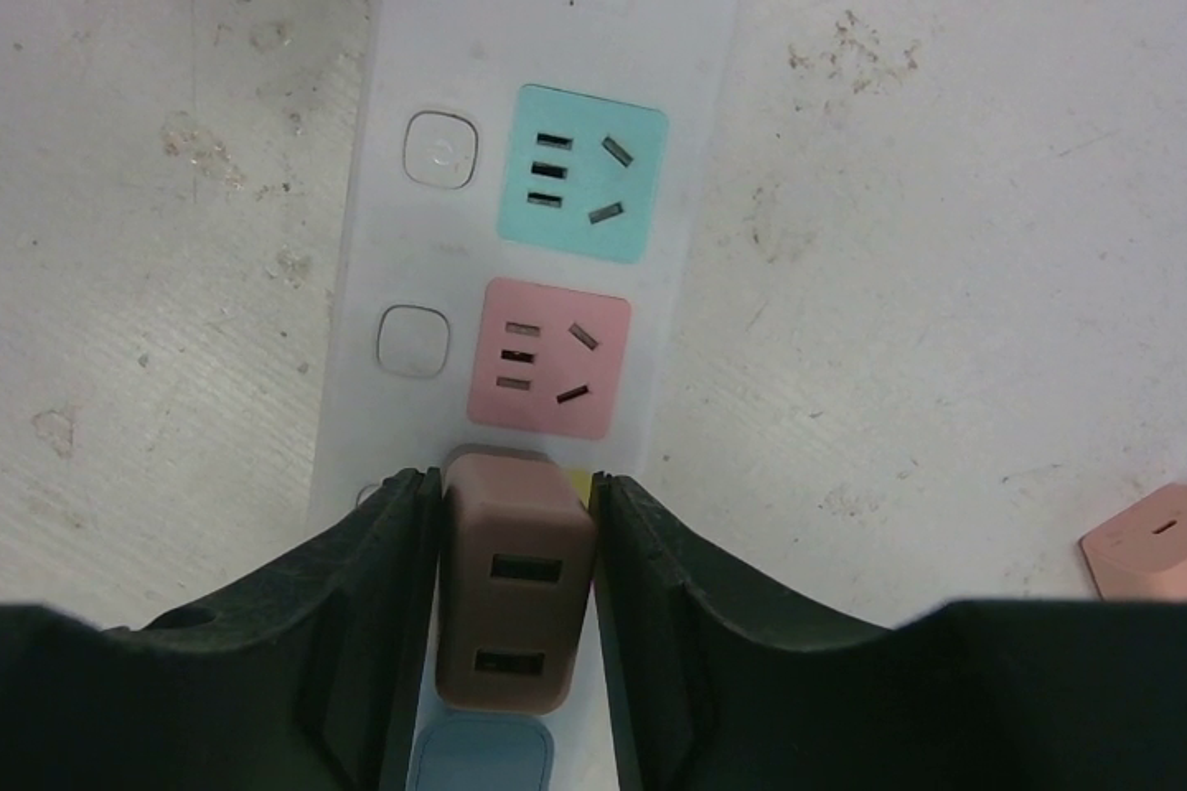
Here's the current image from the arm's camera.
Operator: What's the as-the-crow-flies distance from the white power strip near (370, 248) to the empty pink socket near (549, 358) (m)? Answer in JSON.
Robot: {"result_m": 0.047}
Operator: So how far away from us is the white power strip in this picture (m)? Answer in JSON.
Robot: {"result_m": 0.157}
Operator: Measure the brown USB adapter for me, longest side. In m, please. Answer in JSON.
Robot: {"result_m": 0.047}
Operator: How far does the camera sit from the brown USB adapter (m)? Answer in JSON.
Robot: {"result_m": 0.124}
